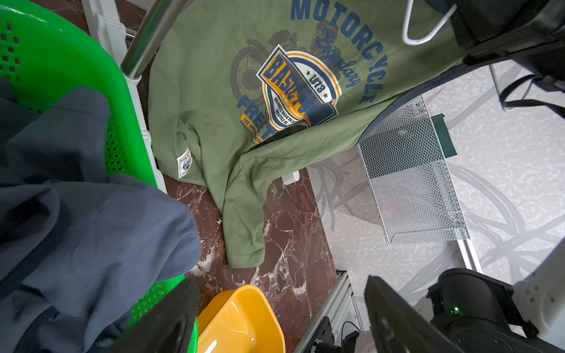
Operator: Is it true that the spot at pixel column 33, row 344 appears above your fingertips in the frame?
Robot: No.
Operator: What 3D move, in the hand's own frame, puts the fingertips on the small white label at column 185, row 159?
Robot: It's 6.1 inches to the left, 1.4 inches down and 9.2 inches forward in the gripper's frame.
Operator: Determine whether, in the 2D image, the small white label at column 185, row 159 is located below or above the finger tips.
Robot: The small white label at column 185, row 159 appears above the finger tips in the 2D image.
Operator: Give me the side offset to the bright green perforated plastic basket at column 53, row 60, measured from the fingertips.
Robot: Maybe 9.1 inches to the left.
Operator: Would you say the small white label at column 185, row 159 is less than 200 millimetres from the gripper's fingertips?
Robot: no
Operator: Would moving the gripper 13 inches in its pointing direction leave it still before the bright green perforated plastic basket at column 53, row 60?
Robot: no
